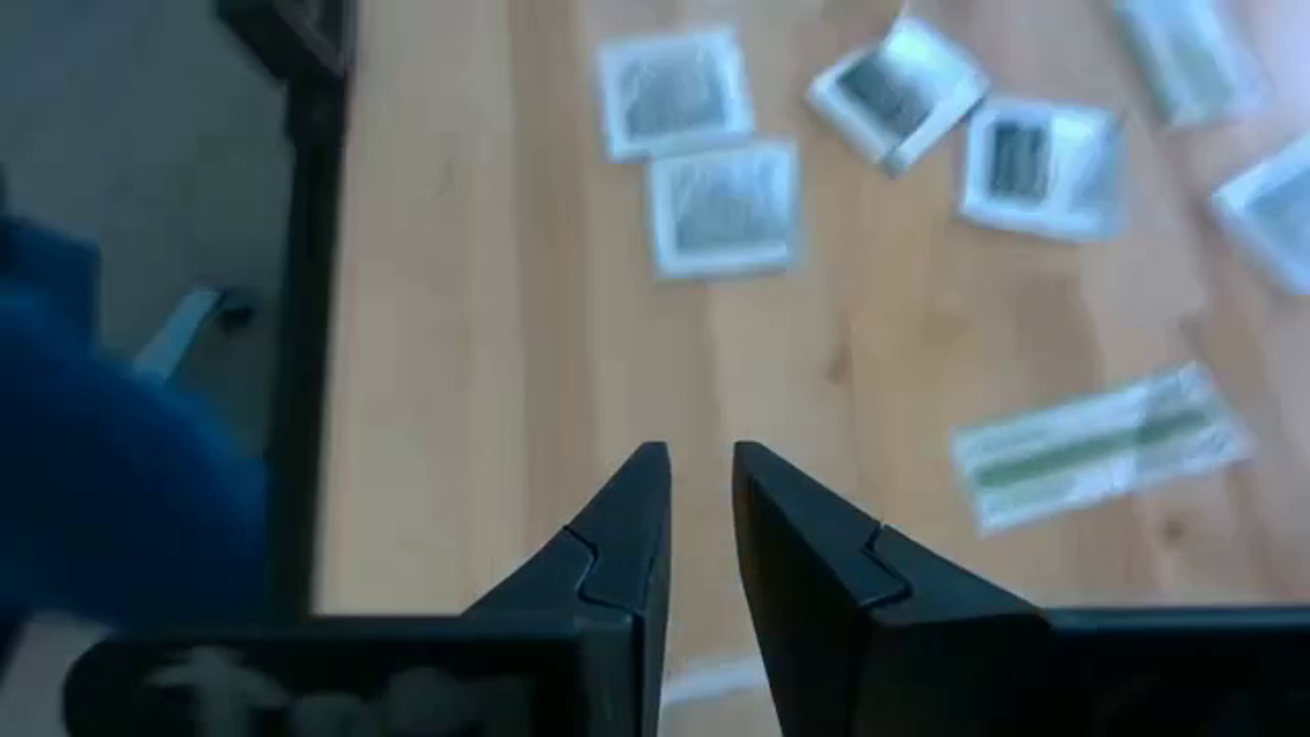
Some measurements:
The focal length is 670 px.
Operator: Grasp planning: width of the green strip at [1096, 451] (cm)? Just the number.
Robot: 3.3
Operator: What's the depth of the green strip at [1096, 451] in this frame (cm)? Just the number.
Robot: 22.3
